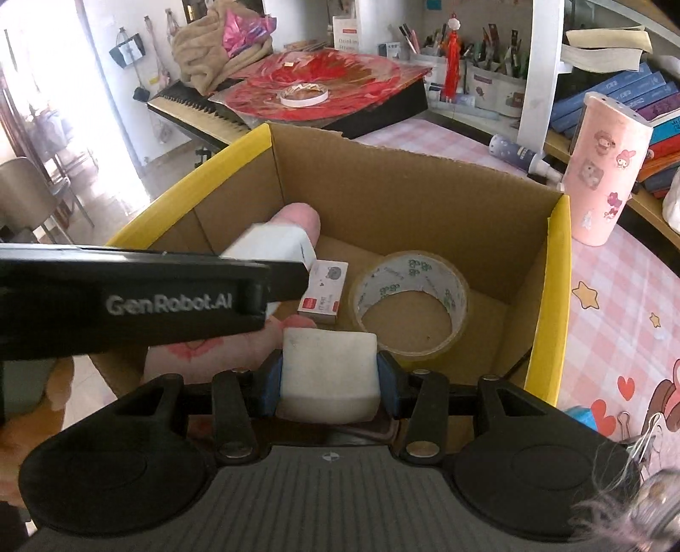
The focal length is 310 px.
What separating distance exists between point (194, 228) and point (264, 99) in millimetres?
363

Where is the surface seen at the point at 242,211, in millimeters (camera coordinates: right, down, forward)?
(-72, -60, 257)

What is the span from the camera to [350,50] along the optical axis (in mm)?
618

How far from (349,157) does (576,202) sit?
0.852 feet

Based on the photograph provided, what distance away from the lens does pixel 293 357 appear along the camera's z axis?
0.126m

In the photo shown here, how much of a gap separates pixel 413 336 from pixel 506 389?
0.518 ft

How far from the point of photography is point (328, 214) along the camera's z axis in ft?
0.927

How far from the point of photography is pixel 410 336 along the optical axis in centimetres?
23.4

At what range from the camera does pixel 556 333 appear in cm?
10.2

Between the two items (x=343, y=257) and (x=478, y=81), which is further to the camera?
(x=478, y=81)

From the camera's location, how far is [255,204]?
269 mm

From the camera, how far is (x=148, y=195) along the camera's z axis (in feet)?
6.274

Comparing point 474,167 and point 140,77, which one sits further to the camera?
point 140,77

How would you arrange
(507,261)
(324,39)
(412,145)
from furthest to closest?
(324,39), (412,145), (507,261)

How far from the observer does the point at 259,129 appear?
238 millimetres

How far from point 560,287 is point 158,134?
8.667 feet

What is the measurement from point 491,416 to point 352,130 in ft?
1.505

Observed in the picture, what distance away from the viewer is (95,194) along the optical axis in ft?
6.902

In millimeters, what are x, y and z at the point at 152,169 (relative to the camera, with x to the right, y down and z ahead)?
(-1397, -901, 2144)

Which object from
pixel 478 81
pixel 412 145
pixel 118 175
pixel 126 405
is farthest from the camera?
pixel 118 175

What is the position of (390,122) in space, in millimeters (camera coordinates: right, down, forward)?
(105, -269, 481)

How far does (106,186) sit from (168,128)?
0.758m

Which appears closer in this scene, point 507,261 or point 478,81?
point 507,261
